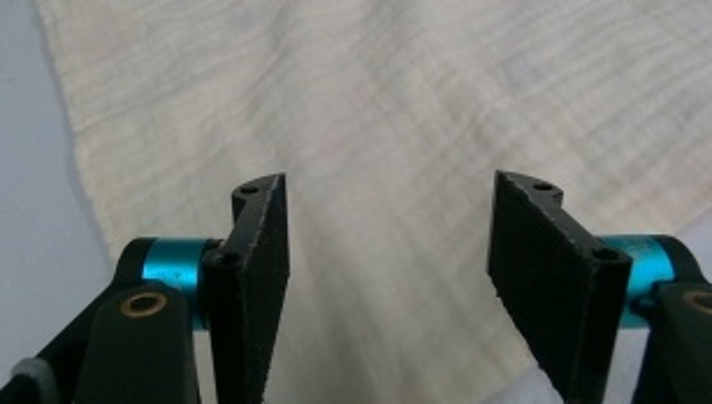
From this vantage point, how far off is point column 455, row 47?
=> ~187 millimetres
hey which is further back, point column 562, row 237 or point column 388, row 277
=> point column 388, row 277
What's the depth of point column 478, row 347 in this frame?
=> ~128 millimetres
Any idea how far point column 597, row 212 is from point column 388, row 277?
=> ~63 millimetres
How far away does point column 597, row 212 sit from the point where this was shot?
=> ~147 millimetres
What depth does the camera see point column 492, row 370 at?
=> ~125 millimetres
